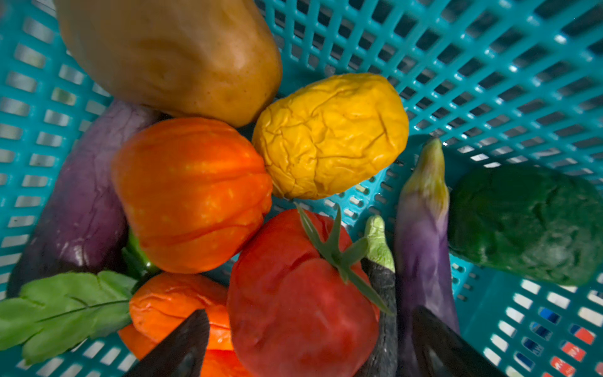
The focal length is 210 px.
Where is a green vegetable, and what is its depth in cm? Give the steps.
Location: (526, 225)
Endpoints: (518, 274), (537, 167)
Size in the image = √((537 - 518)² + (274 - 167)²) = 109 px
True size ≈ 5.0 cm
Depth = focal length · true size / size in the image = 210 · 5.0 / 109 = 9.6 cm
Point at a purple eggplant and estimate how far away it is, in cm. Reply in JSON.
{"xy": [424, 278], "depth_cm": 11.8}
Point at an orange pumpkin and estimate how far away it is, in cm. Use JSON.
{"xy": [193, 181], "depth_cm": 7.8}
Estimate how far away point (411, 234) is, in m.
0.123
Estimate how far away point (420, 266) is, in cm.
11.9
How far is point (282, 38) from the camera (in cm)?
11.7
